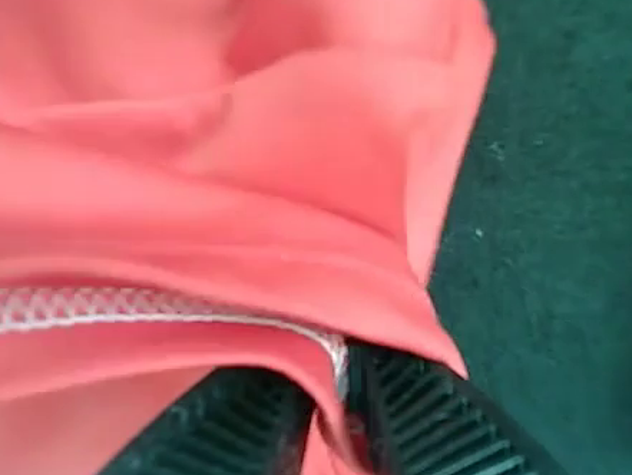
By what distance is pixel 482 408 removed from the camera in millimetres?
98

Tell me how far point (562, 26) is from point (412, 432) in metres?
0.091

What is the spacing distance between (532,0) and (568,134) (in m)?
0.029

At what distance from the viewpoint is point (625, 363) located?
0.143 metres

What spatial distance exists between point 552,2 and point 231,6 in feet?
0.218

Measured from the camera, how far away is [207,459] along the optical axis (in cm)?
9.1

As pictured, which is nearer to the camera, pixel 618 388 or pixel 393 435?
pixel 393 435

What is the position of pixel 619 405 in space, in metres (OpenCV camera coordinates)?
(0.070, 0.039, 0.145)

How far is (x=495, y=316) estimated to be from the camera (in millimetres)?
144

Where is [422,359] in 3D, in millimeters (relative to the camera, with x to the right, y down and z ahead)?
(19, 21, 112)

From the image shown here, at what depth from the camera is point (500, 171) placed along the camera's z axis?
138mm

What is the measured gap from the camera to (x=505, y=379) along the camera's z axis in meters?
0.146

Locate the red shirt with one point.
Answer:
(201, 174)

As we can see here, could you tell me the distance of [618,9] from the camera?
5.12 inches

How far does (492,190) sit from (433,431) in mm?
63

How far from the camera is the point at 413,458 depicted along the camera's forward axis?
90mm

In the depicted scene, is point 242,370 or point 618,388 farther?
point 618,388
